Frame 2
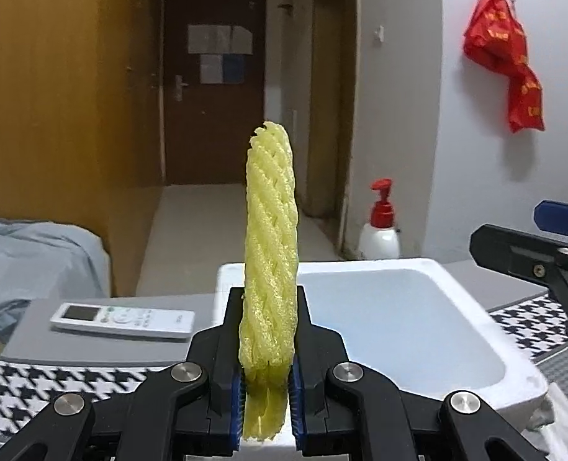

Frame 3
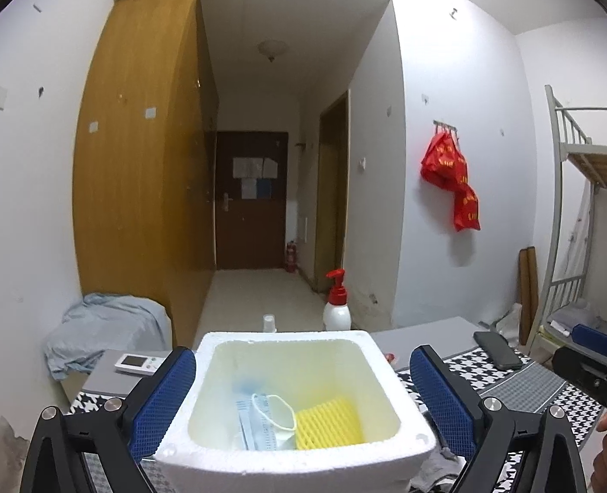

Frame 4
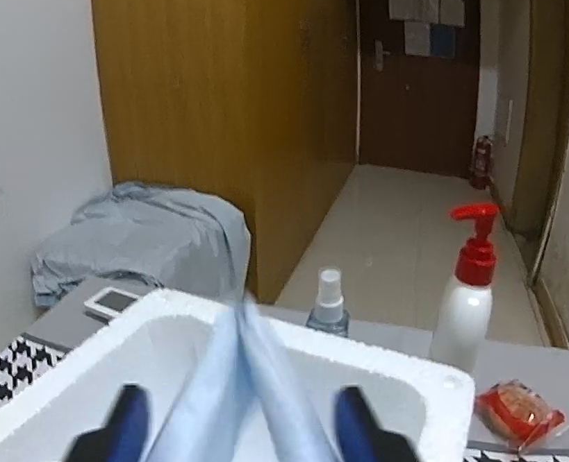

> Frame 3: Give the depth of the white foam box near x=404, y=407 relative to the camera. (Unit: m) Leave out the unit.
0.16
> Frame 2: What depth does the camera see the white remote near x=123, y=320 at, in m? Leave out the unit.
0.45
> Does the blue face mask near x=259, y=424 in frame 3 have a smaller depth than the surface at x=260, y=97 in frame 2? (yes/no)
Yes.
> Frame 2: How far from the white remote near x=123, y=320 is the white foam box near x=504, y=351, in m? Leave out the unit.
0.42
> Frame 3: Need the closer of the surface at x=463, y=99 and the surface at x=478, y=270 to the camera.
surface at x=463, y=99
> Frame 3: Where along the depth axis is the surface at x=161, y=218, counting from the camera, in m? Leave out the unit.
1.22
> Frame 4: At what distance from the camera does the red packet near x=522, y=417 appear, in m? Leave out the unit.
0.31
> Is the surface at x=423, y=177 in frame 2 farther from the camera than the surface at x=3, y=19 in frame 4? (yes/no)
Yes.
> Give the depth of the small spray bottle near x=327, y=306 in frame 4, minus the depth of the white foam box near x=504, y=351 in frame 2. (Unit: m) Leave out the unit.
0.14
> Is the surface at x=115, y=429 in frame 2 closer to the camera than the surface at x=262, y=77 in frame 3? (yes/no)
Yes.
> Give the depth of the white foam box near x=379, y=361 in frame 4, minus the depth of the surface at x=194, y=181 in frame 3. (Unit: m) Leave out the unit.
-1.92
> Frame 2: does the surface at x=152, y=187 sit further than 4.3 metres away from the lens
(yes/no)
No.
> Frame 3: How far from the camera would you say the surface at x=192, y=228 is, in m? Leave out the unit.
2.09
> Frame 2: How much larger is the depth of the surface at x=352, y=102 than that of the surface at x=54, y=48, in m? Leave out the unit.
1.09
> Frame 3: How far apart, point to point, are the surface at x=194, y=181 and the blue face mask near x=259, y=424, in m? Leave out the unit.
2.21
